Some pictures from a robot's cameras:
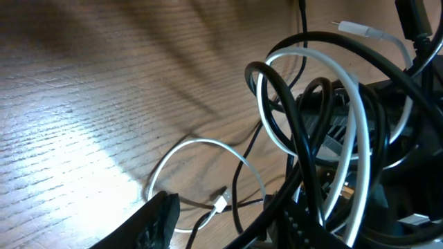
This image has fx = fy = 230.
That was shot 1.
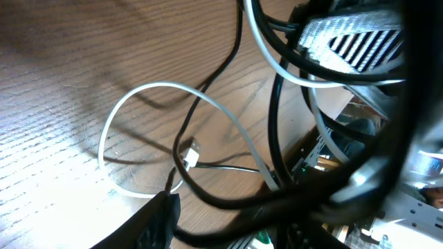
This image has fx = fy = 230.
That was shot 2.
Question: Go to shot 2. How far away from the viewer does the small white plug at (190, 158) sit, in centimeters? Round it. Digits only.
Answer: 24

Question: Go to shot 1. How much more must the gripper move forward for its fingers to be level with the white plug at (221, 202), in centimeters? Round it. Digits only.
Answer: 13

